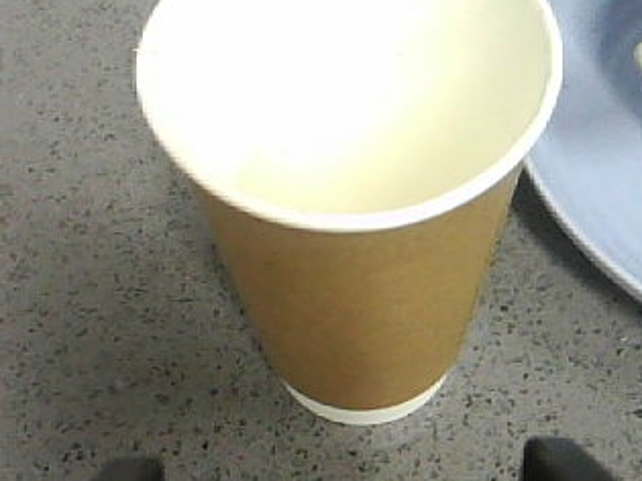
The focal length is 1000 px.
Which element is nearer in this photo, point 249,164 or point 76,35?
point 249,164

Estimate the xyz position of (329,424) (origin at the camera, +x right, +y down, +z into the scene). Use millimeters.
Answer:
(2, 57, 305)

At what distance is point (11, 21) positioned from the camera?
1.357ft

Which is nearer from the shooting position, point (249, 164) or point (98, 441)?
point (249, 164)

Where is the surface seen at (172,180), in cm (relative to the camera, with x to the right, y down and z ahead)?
(-5.3, -2.1, 36.1)

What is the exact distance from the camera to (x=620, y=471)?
0.290 metres

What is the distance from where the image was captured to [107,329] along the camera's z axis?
0.329 m

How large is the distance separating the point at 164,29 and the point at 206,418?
135 millimetres

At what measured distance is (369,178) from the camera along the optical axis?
0.271 m

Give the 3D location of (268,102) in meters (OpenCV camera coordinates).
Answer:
(-0.013, -0.035, 0.255)

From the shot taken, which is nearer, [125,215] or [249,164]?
[249,164]

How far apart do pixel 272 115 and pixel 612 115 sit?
14.7 centimetres

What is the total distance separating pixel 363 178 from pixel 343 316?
5.5 cm

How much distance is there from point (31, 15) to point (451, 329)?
248mm

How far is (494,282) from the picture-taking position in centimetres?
32.8

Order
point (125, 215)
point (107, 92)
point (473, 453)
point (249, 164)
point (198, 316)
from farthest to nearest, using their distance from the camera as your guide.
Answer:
point (107, 92), point (125, 215), point (198, 316), point (473, 453), point (249, 164)

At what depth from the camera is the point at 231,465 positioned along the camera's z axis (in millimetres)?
299

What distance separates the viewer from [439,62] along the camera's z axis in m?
0.246

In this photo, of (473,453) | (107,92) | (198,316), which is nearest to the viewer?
(473,453)

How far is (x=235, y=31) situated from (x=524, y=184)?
14.8cm

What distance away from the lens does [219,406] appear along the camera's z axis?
31.0 centimetres

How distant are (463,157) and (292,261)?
0.063m

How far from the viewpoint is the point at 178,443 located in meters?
0.305
